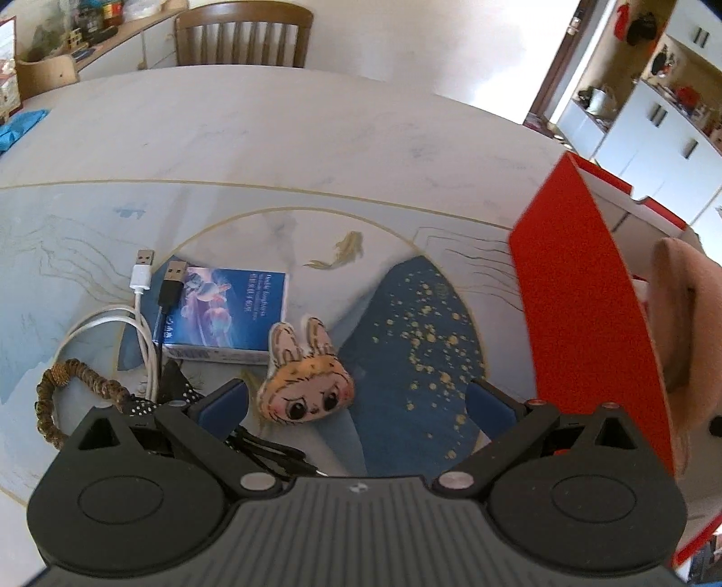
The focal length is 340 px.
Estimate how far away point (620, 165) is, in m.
1.625
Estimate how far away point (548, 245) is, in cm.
22.1
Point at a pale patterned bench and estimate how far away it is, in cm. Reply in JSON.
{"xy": [316, 136], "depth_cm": 32.5}
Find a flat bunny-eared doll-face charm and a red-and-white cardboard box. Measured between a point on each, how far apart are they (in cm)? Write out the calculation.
Flat bunny-eared doll-face charm: pixel (304, 379), depth ≈ 15.8 cm
Red-and-white cardboard box: pixel (581, 307), depth ≈ 17.6 cm
Gap in the image plane ≈ 16.7 cm
Depth gap = 17.6 - 15.8 = 1.8 cm
Total distance = sqrt(gap in the image plane^2 + depth gap^2) = sqrt(16.7^2 + 1.8^2) = 16.8 cm
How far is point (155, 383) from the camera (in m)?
0.162
